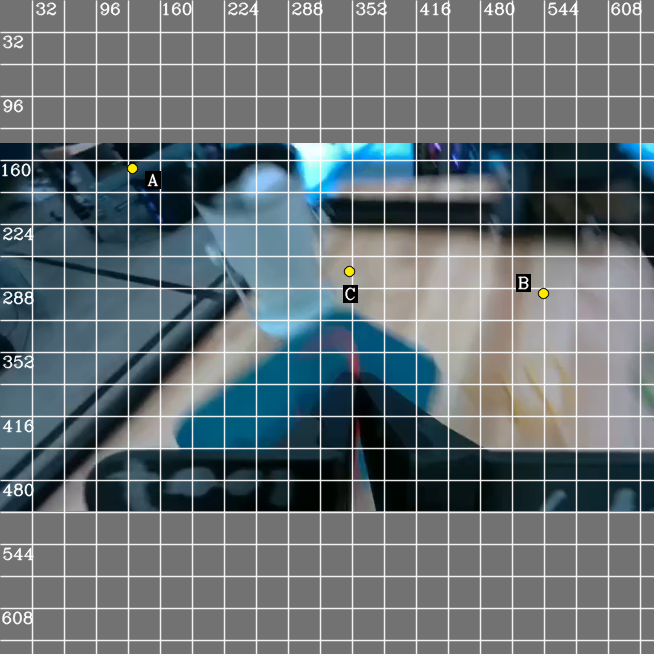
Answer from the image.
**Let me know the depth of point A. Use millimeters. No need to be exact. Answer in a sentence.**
From the viewpoint of this photo, point A is 2711 millimetres away.

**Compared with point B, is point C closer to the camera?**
No.

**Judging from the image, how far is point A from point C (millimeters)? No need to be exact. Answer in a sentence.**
The 3D distance between point A and point C comes to 3052 millimetres.

